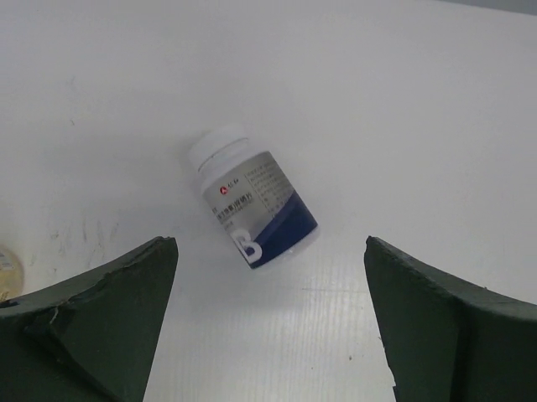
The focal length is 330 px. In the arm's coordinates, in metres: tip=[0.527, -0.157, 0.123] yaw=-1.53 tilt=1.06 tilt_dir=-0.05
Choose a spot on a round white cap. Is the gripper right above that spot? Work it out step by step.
Round white cap: at (224, 136)
Going straight down, the gripper lands at: (256, 248)
Gap right in the image: about -0.021 m
Gap up in the image: about 0.083 m
Image right, in the arm's axes = (cos(yaw), sin(yaw)) = (cos(-1.53), sin(-1.53)) = (0.041, -0.999)
Image up, in the arm's axes = (-sin(yaw), cos(yaw)) = (0.999, 0.041)
Move = gap right * image right + gap up * image up = -0.021 * (0.041, -0.999) + 0.083 * (0.999, 0.041) = (0.082, 0.024) m
New position = tip + move = (0.527, -0.157) + (0.082, 0.024) = (0.609, -0.133) m
Distance to move = sqrt(0.082^2 + 0.024^2) = 0.085 m
Lined up (within 0.02 m)? 0.085 >= 0.02, so no
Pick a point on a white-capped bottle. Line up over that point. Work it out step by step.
White-capped bottle: at (247, 190)
Going straight down, the gripper lands at: (256, 248)
Gap right in the image: about -0.006 m
Gap up in the image: about 0.035 m
Image right, in the arm's axes = (cos(yaw), sin(yaw)) = (cos(-1.53), sin(-1.53)) = (0.041, -0.999)
Image up, in the arm's axes = (-sin(yaw), cos(yaw)) = (0.999, 0.041)
Move = gap right * image right + gap up * image up = -0.006 * (0.041, -0.999) + 0.035 * (0.999, 0.041) = (0.035, 0.007) m
New position = tip + move = (0.527, -0.157) + (0.035, 0.007) = (0.562, -0.150) m
Distance to move = sqrt(0.035^2 + 0.007^2) = 0.036 m
Lined up before the move (within 0.02 m)? 0.036 >= 0.02, so no
